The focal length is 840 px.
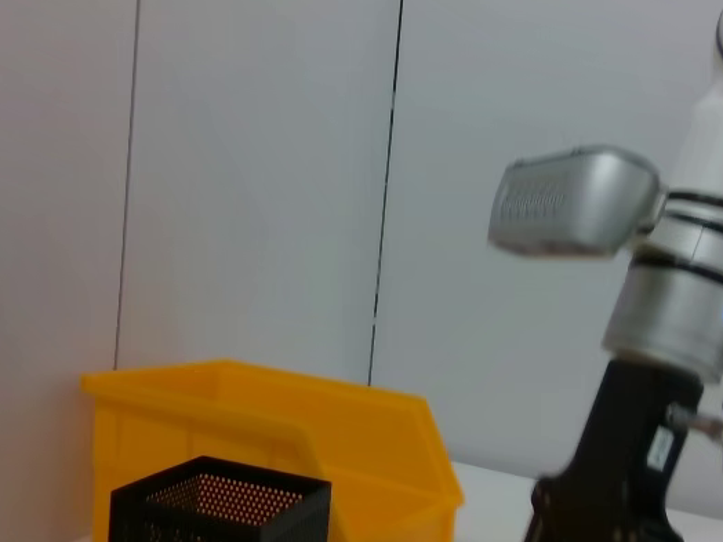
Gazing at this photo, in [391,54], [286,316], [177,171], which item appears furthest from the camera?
[391,54]

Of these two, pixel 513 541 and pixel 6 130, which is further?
pixel 513 541

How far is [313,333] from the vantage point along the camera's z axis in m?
0.830

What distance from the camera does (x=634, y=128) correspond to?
82.4 centimetres

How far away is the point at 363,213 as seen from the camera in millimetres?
900

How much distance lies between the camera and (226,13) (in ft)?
2.210

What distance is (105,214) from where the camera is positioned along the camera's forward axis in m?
0.573

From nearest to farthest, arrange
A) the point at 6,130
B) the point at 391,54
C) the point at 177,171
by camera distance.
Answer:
the point at 6,130, the point at 177,171, the point at 391,54

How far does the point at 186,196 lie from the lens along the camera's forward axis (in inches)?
25.41

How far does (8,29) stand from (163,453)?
0.878 feet

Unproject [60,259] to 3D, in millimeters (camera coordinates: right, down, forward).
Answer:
(-195, -7, 540)

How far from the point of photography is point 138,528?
0.336 metres

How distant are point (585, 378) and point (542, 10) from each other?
371 mm

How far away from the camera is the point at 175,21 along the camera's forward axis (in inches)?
24.46

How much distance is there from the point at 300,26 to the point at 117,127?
25.4cm

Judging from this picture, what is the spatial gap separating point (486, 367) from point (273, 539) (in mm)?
579

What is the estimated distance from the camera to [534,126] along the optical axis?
34.09 inches

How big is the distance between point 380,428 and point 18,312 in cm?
24.5

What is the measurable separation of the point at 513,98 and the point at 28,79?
20.33 inches

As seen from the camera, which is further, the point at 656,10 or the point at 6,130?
the point at 656,10

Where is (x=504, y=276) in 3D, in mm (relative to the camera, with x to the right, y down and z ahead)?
(147, 6, 876)

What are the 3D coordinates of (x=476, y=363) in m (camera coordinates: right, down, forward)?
(0.121, 0.097, 0.887)

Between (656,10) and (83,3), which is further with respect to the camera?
(656,10)
